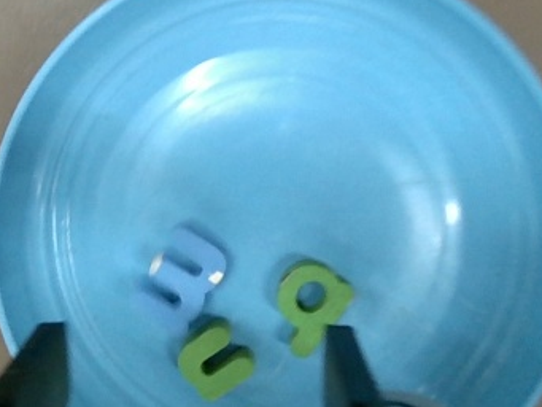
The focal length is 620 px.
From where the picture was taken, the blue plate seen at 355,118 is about 22.0 cm away.
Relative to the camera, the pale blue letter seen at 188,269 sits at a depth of 22.9 cm.
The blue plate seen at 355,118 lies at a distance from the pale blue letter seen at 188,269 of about 8.2 cm.
